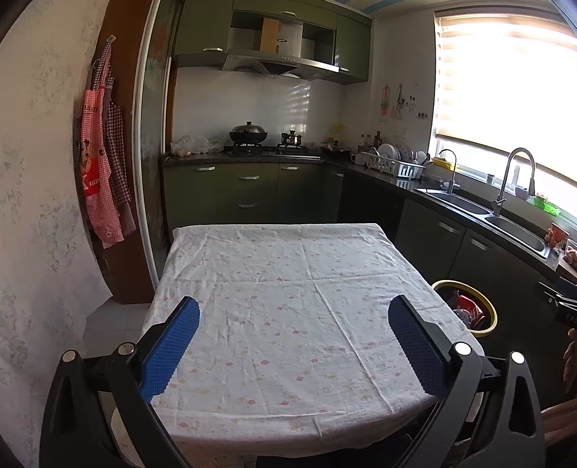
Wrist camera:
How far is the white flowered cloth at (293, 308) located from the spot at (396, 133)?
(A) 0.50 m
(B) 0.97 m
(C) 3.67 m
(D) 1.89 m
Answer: D
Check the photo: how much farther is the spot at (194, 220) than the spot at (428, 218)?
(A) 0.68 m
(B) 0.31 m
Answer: A
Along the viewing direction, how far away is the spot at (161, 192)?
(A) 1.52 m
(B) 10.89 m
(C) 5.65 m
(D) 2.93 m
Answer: A
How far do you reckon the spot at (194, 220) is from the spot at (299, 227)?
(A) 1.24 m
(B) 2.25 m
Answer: A
